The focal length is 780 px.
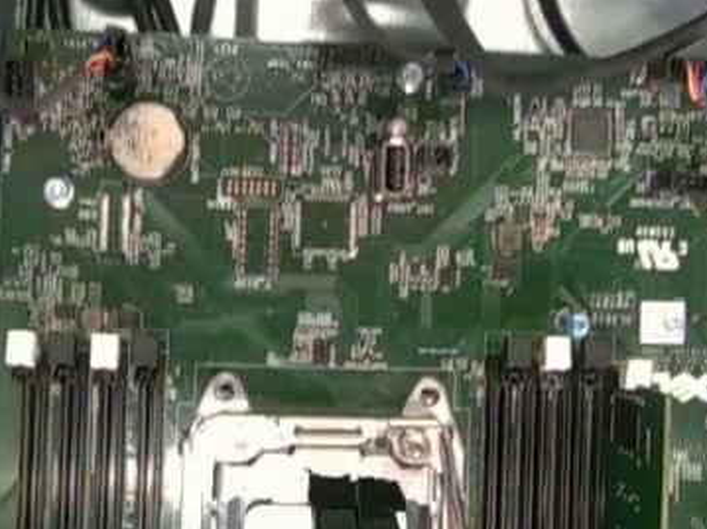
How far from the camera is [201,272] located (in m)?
0.21

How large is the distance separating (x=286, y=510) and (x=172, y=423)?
0.125 ft

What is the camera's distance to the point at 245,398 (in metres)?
0.21

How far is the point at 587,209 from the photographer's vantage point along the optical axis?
224 millimetres

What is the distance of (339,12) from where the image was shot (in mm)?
227

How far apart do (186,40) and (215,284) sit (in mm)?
68

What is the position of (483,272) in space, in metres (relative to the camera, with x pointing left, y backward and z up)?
(-0.036, -0.221, -0.002)

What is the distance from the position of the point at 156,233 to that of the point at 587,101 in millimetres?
127

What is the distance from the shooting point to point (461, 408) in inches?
8.73

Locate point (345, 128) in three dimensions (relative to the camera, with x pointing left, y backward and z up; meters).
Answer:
(0.002, -0.215, 0.038)

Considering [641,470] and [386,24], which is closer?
[641,470]

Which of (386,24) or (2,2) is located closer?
(2,2)

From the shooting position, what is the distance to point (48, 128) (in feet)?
0.67

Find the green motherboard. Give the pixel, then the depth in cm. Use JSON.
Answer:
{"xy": [331, 225], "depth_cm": 21.6}

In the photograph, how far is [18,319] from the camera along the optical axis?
20.6cm

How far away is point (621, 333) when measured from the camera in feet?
0.74

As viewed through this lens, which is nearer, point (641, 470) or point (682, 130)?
point (641, 470)

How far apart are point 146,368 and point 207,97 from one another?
0.07m
